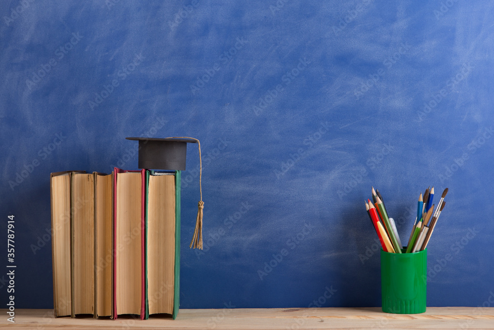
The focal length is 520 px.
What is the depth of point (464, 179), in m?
0.824
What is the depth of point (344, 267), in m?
0.822
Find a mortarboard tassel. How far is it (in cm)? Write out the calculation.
Location: (200, 206)
Edges: (194, 138), (199, 248)
Size in pixels = sqrt((199 - 194)^2 + (248 - 138)^2) = 110 px
Actual size ≈ 16.4 cm
Distance from the camera = focal length * actual size / size in pixels = 520 * 16.4 / 110 = 77.5 cm
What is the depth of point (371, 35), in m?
0.826
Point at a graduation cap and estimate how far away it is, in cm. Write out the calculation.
Location: (172, 162)
Edges: (155, 137), (201, 248)
Size in pixels = sqrt((201 - 155)^2 + (248 - 137)^2) = 120 px
Actual size ≈ 16.9 cm
Distance from the camera = focal length * actual size / size in pixels = 520 * 16.9 / 120 = 73.2 cm
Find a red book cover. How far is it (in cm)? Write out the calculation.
Location: (114, 241)
Edges: (128, 171), (141, 318)
Size in pixels = sqrt((141 - 128)^2 + (318 - 171)^2) = 148 px
Actual size ≈ 20.5 cm
Distance from the camera = focal length * actual size / size in pixels = 520 * 20.5 / 148 = 72.0 cm
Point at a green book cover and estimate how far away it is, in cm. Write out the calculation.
Location: (177, 242)
Edges: (174, 319), (178, 170)
Size in pixels = sqrt((178 - 174)^2 + (319 - 170)^2) = 149 px
Actual size ≈ 21.1 cm
Distance from the camera = focal length * actual size / size in pixels = 520 * 21.1 / 149 = 73.6 cm
